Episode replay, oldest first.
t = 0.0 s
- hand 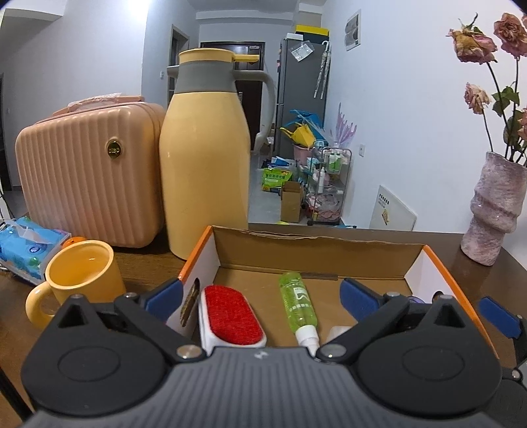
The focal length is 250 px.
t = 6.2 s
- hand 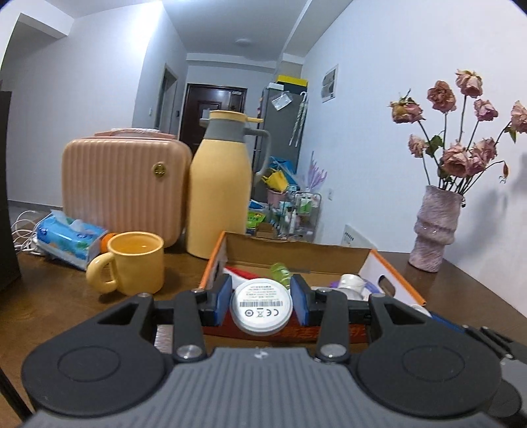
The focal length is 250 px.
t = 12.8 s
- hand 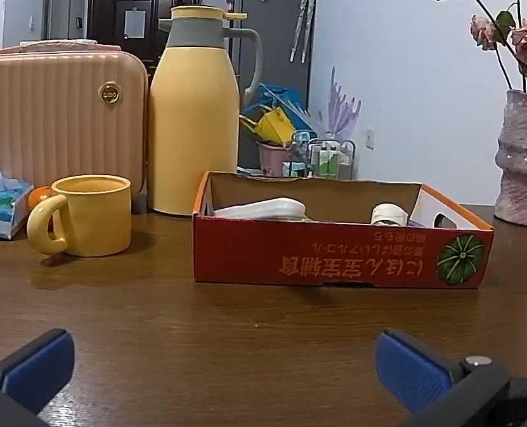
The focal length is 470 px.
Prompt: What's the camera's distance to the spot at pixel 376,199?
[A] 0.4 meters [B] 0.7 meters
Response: [B]

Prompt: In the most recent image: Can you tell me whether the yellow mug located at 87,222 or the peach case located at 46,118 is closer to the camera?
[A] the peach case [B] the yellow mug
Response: [B]

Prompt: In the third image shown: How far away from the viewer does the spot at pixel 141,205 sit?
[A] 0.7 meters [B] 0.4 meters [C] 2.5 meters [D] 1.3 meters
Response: [A]

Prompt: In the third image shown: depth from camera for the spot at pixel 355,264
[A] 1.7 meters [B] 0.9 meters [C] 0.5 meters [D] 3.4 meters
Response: [C]

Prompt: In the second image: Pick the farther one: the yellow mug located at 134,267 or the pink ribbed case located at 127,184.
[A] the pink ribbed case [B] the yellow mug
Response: [A]

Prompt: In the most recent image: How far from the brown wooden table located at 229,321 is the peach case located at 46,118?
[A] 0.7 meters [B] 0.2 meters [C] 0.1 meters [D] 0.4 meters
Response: [D]

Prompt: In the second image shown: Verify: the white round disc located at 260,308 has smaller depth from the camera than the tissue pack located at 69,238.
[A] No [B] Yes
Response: [B]

